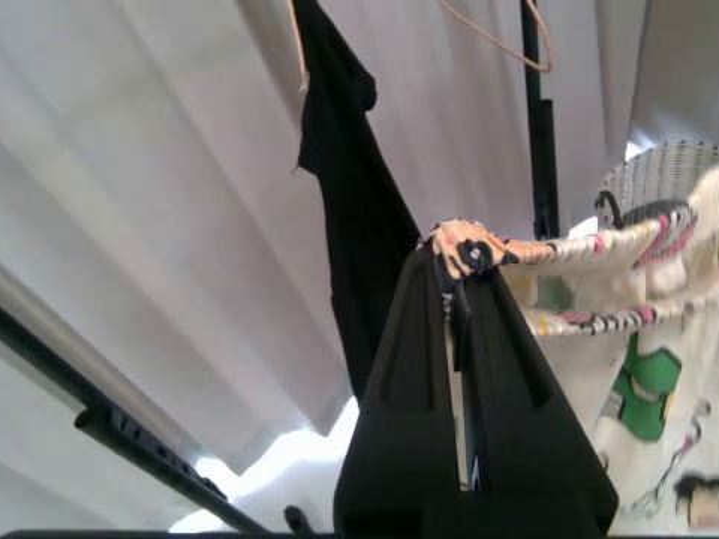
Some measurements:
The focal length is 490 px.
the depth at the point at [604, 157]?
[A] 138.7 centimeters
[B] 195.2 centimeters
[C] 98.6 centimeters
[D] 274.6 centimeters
[A]
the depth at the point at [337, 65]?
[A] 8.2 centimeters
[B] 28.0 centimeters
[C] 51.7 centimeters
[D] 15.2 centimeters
[C]
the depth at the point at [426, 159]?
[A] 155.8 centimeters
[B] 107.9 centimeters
[B]
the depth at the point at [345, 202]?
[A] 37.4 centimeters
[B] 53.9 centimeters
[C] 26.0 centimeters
[B]
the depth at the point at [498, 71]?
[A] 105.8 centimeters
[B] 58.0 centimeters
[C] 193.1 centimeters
[A]
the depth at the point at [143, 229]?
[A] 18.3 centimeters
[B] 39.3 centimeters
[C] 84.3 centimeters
[C]
